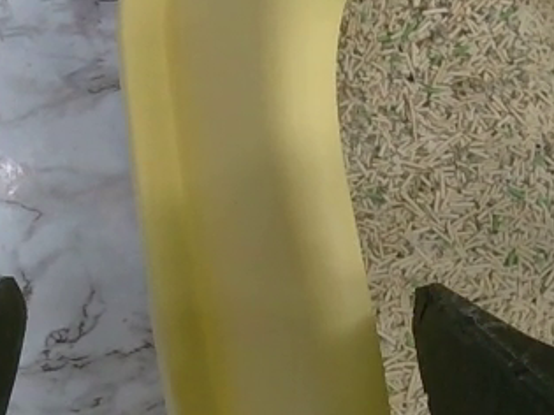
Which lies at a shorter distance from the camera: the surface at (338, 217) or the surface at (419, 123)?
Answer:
The surface at (338, 217).
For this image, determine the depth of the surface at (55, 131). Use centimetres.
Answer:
I'd estimate 25.8 centimeters.
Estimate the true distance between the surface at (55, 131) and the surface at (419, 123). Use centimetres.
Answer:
Close to 14.6 centimeters.
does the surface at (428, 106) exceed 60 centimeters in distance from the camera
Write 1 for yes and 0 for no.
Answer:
0
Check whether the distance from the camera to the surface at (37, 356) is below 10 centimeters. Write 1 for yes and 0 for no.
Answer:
0
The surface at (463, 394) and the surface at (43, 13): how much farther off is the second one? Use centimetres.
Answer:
About 14.1 centimeters.
